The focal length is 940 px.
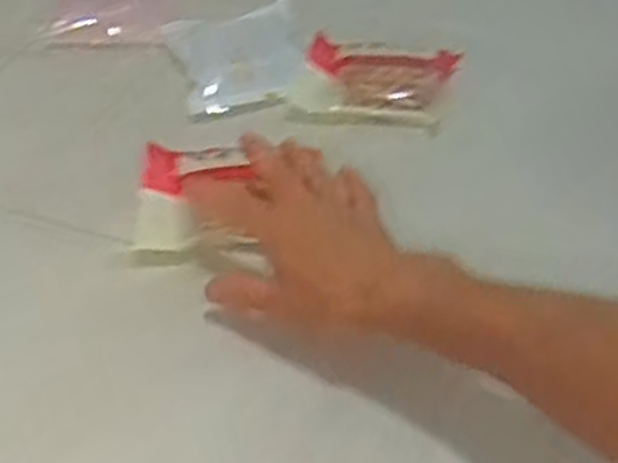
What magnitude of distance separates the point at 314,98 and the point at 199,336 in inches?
9.55

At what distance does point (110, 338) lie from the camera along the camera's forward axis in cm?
53.9

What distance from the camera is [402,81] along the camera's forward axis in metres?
0.696

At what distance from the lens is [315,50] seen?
30.46 inches

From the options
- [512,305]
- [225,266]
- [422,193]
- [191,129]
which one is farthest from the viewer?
[422,193]

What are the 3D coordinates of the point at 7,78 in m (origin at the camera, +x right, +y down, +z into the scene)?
(-0.247, -0.125, 0.771)

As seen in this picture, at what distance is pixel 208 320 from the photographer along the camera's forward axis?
21.92 inches

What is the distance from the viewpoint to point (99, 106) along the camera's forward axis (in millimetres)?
741

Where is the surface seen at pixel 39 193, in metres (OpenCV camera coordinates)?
(-0.191, -0.027, 0.669)

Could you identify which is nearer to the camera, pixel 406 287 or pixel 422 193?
pixel 406 287

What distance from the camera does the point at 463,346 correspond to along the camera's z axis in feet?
1.411

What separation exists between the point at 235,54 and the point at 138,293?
0.835 feet

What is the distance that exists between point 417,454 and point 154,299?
0.183 meters

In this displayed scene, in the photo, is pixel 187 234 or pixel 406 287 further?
pixel 187 234

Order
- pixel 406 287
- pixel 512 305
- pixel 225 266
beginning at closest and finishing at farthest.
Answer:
pixel 512 305 < pixel 406 287 < pixel 225 266

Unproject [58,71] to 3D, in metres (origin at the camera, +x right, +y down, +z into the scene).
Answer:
(-0.206, -0.131, 0.773)

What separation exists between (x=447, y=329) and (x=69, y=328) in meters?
0.231

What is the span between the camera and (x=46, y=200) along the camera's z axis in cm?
66.2

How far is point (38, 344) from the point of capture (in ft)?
1.768

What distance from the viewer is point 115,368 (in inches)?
20.56

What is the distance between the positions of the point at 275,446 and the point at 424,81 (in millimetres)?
335

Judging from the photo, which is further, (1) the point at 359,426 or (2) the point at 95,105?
(2) the point at 95,105

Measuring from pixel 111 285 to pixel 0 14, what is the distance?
39.1 cm
